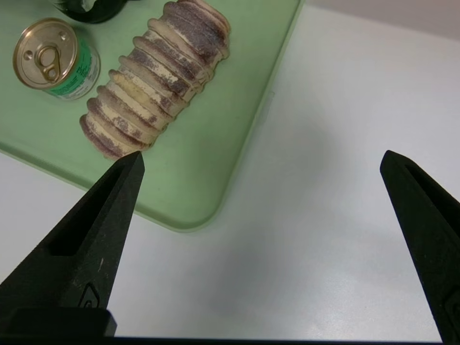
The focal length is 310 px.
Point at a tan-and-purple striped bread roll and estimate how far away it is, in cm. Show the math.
Position in the image: (165, 72)
Edges: (128, 55), (187, 105)
Apparent size = √((187 − 128)² + (105 − 55)²) = 77 px
Real size ≈ 6.1 cm
Depth = focal length × real size ÷ apparent size = 310 × 6.1 ÷ 77 = 24.6 cm
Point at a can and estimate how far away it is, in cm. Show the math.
Position in the image: (56, 60)
Edges: (45, 91), (70, 25)
Apparent size = √((70 − 45)² + (91 − 25)²) = 71 px
Real size ≈ 6.2 cm
Depth = focal length × real size ÷ apparent size = 310 × 6.2 ÷ 71 = 27.1 cm
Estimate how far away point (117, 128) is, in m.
0.246
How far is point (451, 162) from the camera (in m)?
0.236
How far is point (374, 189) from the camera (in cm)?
24.3
